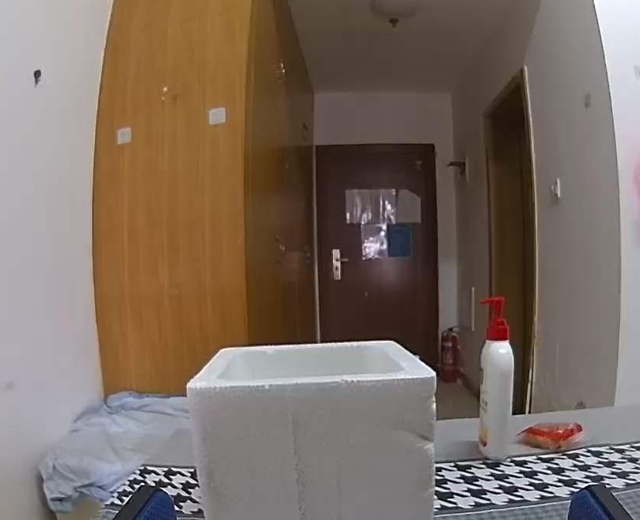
the spot at pixel column 37, row 335 z-depth = 4.1 feet
deeper object, the spot at pixel column 583, row 164 vs the spot at pixel column 348, row 8 = the spot at pixel column 348, row 8
the spot at pixel column 525, row 377 camera distance = 8.5 feet
the spot at pixel column 476, row 360/the spot at pixel column 370, row 424 farther from lens = the spot at pixel column 476, row 360
the spot at pixel column 351, row 269 camera range = 13.4 feet
the spot at pixel column 476, row 360 / the spot at pixel column 370, row 424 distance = 10.7 feet
